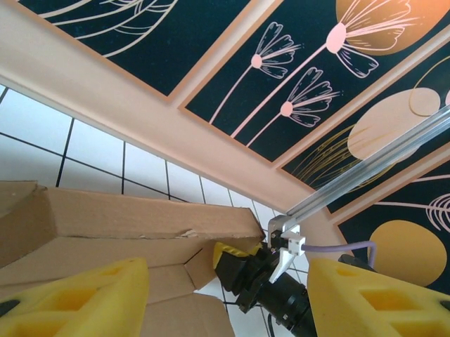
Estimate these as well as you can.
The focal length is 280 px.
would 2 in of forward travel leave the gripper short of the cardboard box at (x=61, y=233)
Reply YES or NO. YES
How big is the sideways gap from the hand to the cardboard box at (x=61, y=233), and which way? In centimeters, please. Left: 12.6 cm
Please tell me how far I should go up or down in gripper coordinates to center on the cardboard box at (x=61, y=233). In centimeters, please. Down: 6.5 cm
